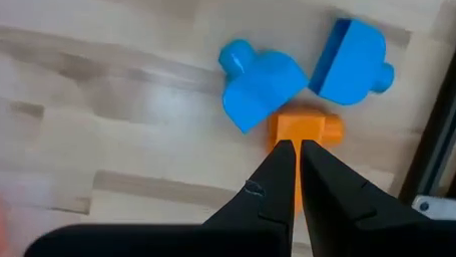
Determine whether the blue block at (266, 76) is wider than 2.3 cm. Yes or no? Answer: yes
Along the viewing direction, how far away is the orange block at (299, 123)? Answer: roughly 25.2 cm
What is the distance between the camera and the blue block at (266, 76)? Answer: roughly 23.8 cm
